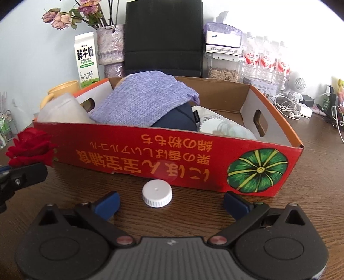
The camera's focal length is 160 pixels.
Measure the width of the white ribbed bottle cap at (157,196) from the image. [cm]
2.9 cm
Based on this photo, what's the distance between the lavender knitted cloth at (142,101) and the red cardboard tray box at (150,154)? [cm]
7.2 cm
What's the z-distance of the white ribbed bottle cap at (157,196) from the camera? [cm]
14.7 cm
How far is the lavender knitted cloth at (142,101) from where the picture was taken? [cm]
17.7 cm
